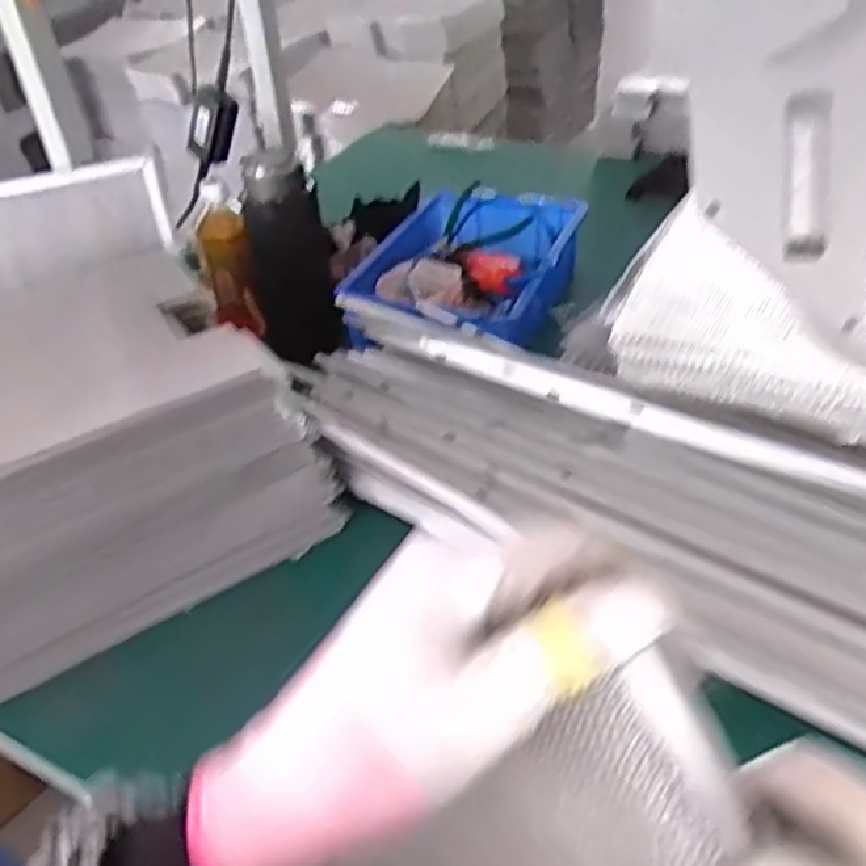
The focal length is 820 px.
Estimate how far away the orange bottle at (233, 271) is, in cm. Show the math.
Opposite edges: (227, 206), (254, 334)
Real span ≈ 15.5 cm
Span in pixels = √((254 - 227)² + (334 - 206)²) = 131 px
Depth = focal length × real span / span in pixels = 820 × 15.5 / 131 = 97.0 cm
